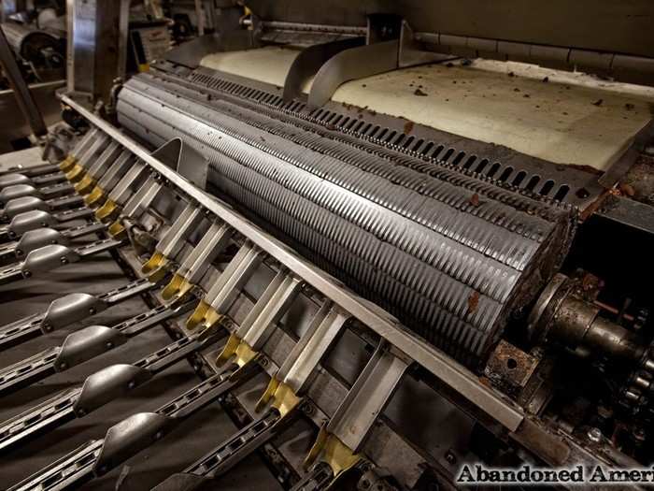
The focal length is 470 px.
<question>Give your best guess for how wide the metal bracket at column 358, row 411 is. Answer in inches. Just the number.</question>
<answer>2.0</answer>
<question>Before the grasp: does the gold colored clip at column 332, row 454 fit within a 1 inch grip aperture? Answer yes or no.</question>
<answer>No</answer>
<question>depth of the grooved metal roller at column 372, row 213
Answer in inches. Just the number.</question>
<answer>30.6</answer>
